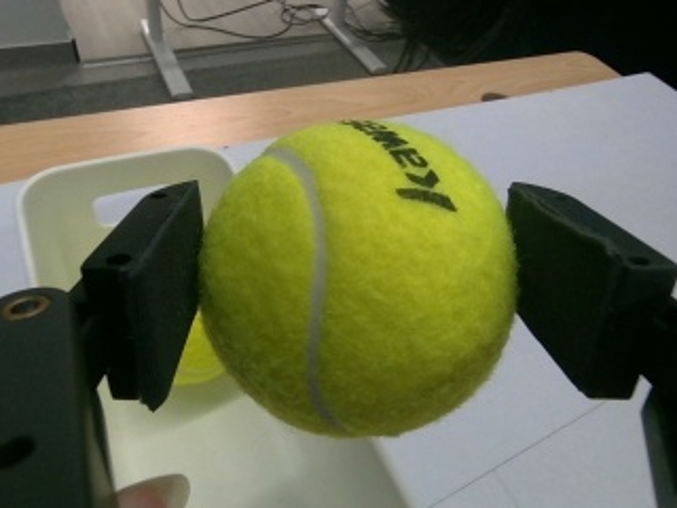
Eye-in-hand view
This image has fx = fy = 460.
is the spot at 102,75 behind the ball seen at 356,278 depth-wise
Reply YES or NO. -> YES
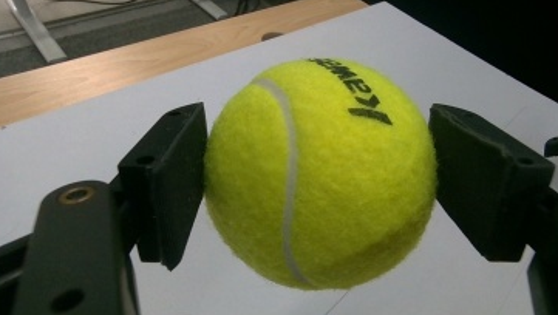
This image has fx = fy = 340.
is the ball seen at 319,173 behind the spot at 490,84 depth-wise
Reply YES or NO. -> NO
